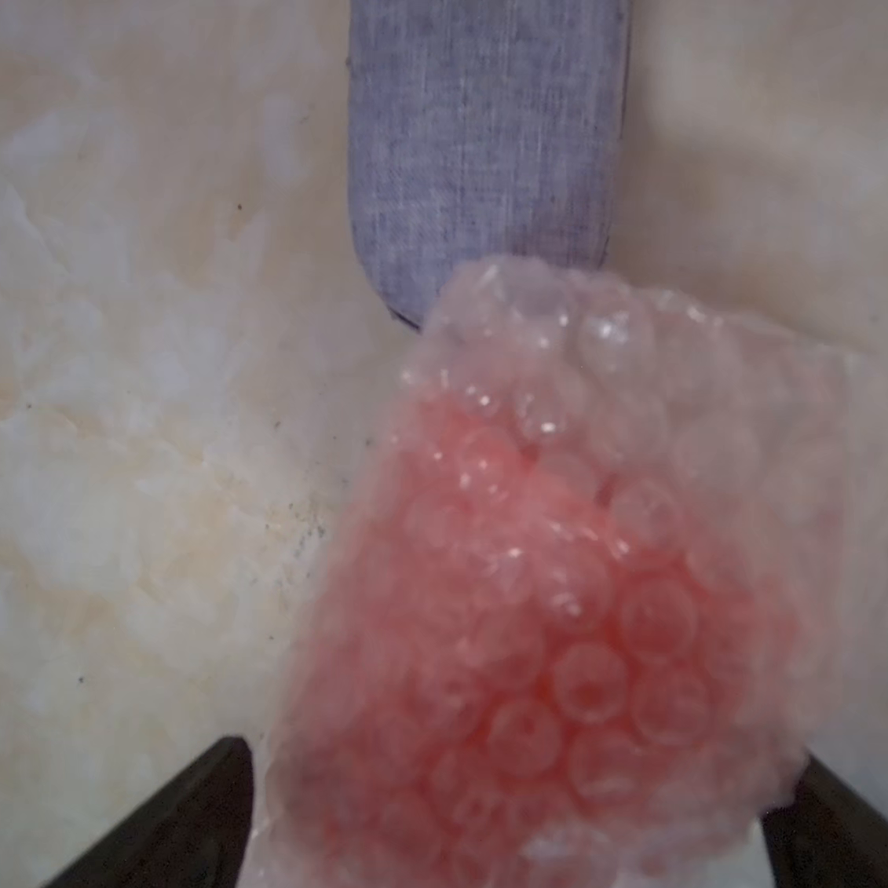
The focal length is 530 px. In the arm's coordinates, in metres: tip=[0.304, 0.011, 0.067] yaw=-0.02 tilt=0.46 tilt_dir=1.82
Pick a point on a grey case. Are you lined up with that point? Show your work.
Grey case: at (484, 147)
Where the gripper would land: (526, 647)
Offset right in the image ≈ -0.004 m
Offset up in the image ≈ 0.113 m
Image right, in the arm's axes = (cos(yaw), sin(yaw)) = (cos(-0.02), sin(-0.02)) = (1.000, -0.020)
Image up, in the arm's axes = (-sin(yaw), cos(yaw)) = (0.020, 1.000)
Move = offset right · image right + offset up · image up = -0.004 · (1.000, -0.020) + 0.113 · (0.020, 1.000) = (-0.002, 0.113) m
New position = tip + move = (0.304, 0.011) + (-0.002, 0.113) = (0.302, 0.124) m
Length of the move = √((-0.002)² + 0.113²) = 0.113 m
Lined up (within 0.02 m)? 0.113 ≥ 0.02, so no
